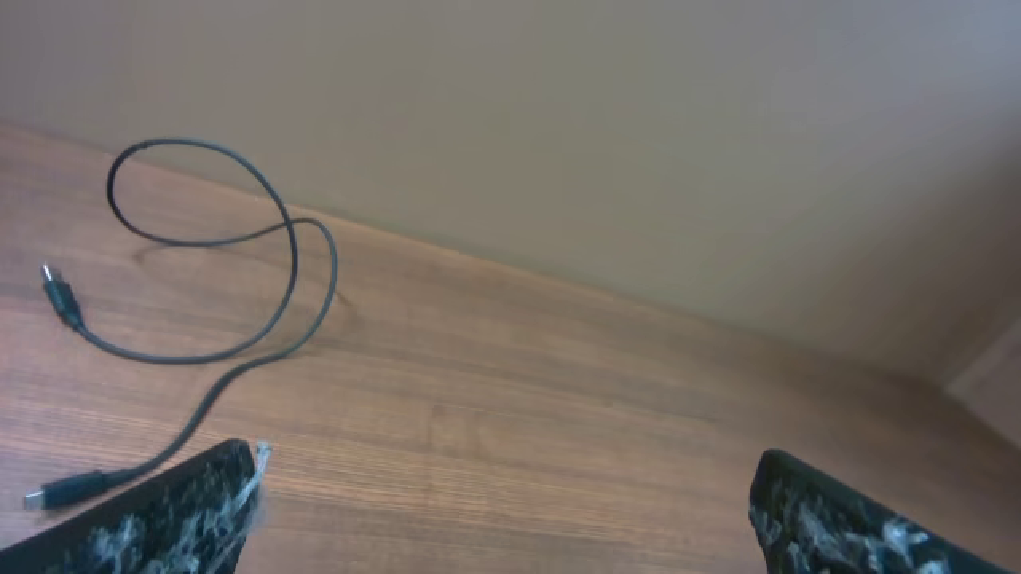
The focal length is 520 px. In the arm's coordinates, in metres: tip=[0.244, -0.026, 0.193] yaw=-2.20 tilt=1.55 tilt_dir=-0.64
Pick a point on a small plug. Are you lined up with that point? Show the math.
Small plug: at (55, 286)
Going straight down, the gripper lands: below the image
Error right in the image ≈ -0.253 m
Error up in the image ≈ 0.232 m
Image right, in the arm's axes = (cos(yaw), sin(yaw)) = (cos(-2.20), sin(-2.20)) = (-0.589, -0.808)
Image up, in the arm's axes = (-sin(yaw), cos(yaw)) = (0.808, -0.589)
Move = error right · image right + error up · image up = -0.253 · (-0.589, -0.808) + 0.232 · (0.808, -0.589) = (0.336, 0.068) m
New position = tip + move = (0.244, -0.026) + (0.336, 0.068) = (0.580, 0.042) m
Length of the move = √(0.336² + 0.068²) = 0.343 m
Lined up (within 0.02 m)? 0.343 ≥ 0.02, so no
